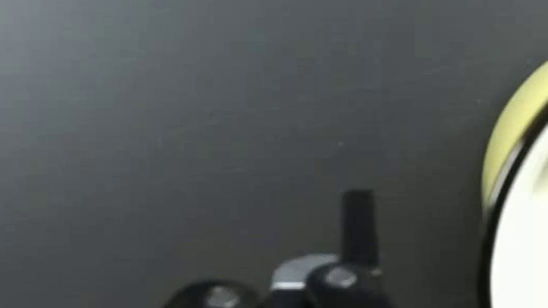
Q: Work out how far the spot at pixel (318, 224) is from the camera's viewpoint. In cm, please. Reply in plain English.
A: About 22.8 cm from the camera.
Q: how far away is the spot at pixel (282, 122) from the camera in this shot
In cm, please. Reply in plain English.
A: That's 22.5 cm.
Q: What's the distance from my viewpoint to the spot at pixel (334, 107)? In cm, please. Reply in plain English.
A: Somewhere near 22.1 cm.
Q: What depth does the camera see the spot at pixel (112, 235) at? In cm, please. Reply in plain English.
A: Roughly 24.2 cm from the viewpoint.
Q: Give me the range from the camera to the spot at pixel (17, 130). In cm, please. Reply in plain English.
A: Close to 24.3 cm.
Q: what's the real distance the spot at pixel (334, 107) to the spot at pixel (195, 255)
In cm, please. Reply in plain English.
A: That's roughly 6.3 cm.
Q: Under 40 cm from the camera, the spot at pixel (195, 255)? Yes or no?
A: Yes.
